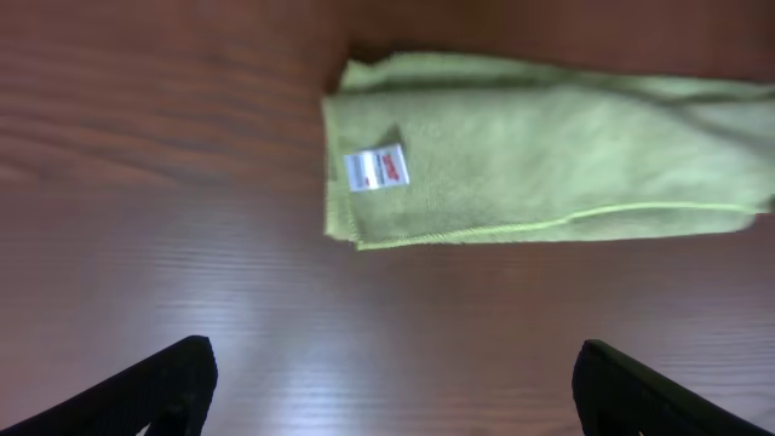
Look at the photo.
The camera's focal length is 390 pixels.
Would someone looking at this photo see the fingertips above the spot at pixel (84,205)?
no

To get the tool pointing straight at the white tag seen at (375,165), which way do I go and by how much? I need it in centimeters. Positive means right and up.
-0.8, +0.1

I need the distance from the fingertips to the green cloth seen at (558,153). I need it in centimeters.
20.9

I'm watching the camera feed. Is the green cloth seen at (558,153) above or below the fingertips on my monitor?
above

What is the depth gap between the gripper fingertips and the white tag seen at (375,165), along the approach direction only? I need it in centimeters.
14.2

